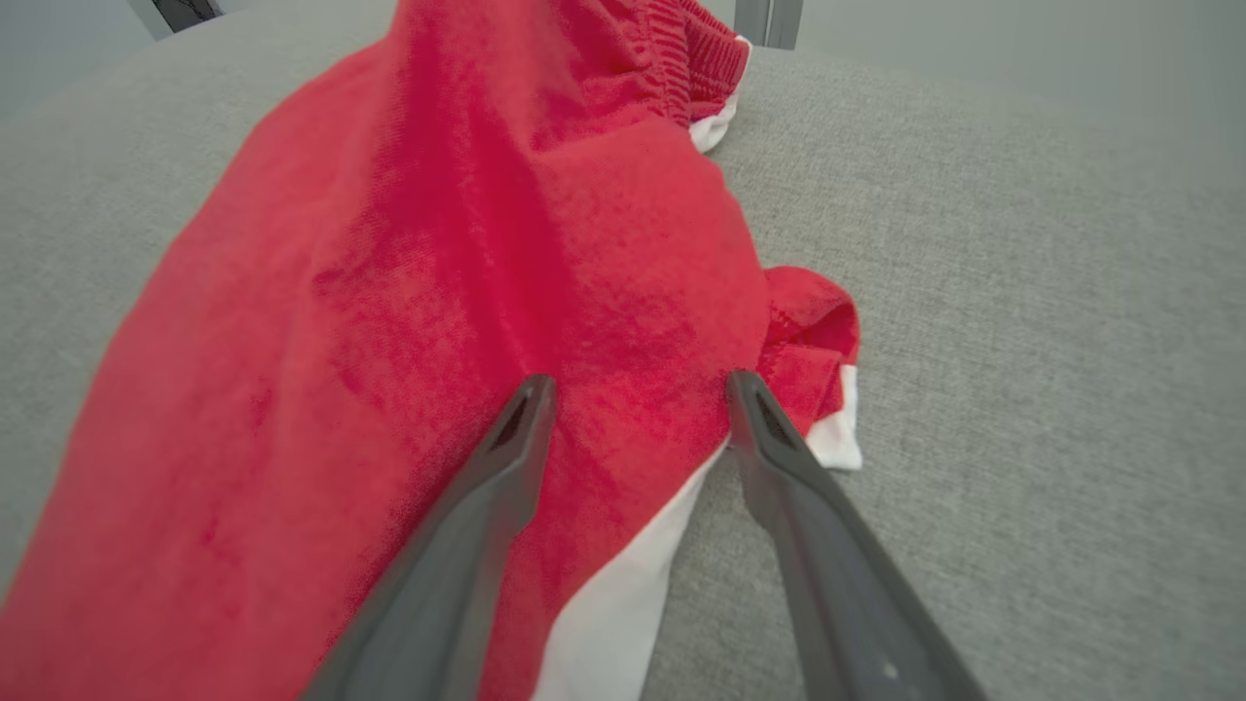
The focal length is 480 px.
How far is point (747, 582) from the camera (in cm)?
10.1
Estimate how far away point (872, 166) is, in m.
0.18
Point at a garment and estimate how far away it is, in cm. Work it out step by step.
Location: (464, 232)
Edge pixels: (108, 350), (856, 350)
Apparent span = 856 - 108 = 748 px
Actual span ~ 17.3 cm
Depth = focal length * actual span / apparent span = 480 * 17.3 / 748 = 11.1 cm
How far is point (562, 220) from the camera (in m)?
0.11
